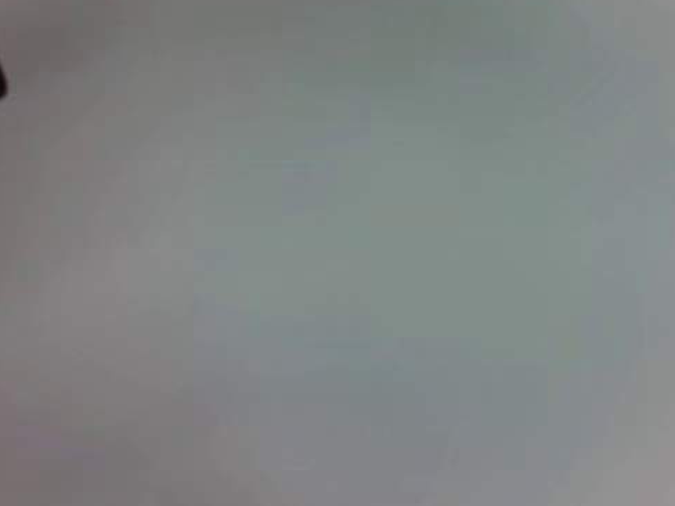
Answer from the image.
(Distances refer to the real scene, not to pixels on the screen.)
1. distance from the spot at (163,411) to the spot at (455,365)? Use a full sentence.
The estimated distance from the spot at (455,365) to the spot at (163,411) is 2.9 in.
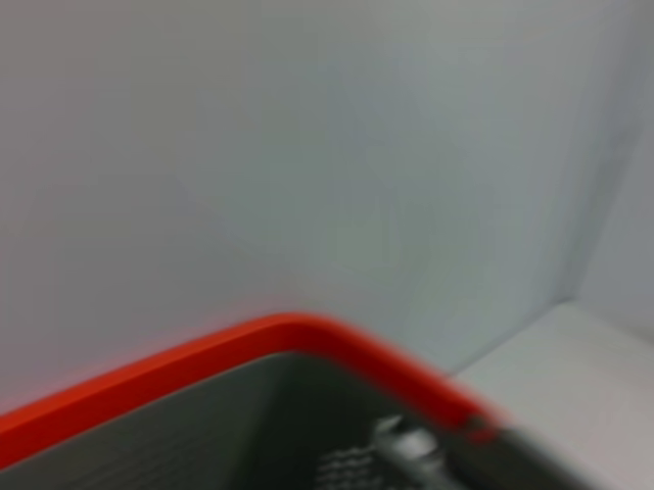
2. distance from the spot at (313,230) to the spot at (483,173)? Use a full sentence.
The estimated distance from the spot at (483,173) to the spot at (313,230) is 6.8 in.
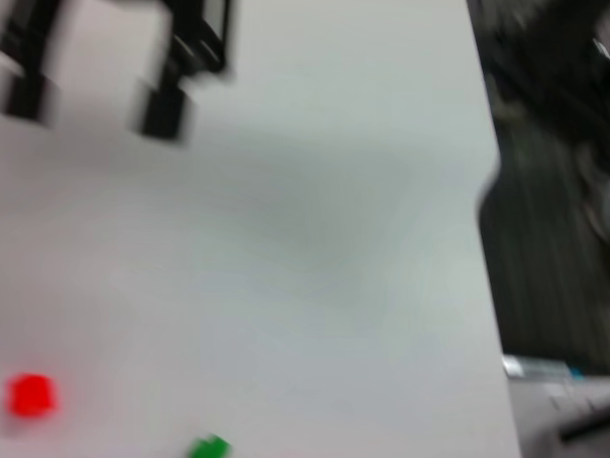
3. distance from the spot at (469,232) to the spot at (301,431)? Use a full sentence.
The estimated distance from the spot at (301,431) to the spot at (469,232) is 6.1 in.
